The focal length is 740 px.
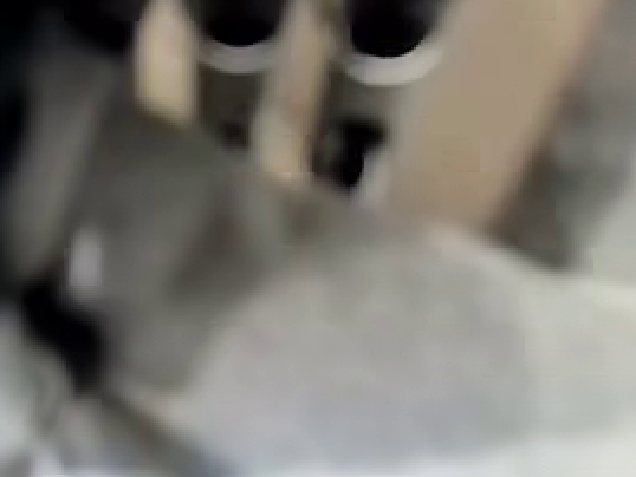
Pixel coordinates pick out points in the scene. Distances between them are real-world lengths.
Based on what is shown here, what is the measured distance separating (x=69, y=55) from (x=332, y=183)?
69 mm

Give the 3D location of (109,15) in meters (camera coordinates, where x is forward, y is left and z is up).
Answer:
(0.092, 0.025, 0.027)

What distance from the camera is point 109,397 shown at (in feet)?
0.44

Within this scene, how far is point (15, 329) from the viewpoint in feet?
0.33

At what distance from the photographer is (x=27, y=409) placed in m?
0.11

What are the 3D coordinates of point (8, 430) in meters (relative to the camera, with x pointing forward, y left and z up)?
(0.113, 0.050, -0.031)

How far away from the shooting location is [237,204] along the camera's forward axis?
0.14 metres

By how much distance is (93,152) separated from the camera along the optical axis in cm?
13.1

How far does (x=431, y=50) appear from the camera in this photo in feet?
0.41

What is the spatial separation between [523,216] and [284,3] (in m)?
0.46

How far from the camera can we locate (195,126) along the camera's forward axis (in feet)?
0.49

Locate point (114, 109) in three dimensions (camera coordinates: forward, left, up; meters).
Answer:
(0.136, 0.037, 0.024)

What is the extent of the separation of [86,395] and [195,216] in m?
0.04

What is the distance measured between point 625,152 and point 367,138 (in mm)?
438

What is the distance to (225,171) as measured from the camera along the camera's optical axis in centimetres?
14.4

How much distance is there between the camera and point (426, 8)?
0.11m
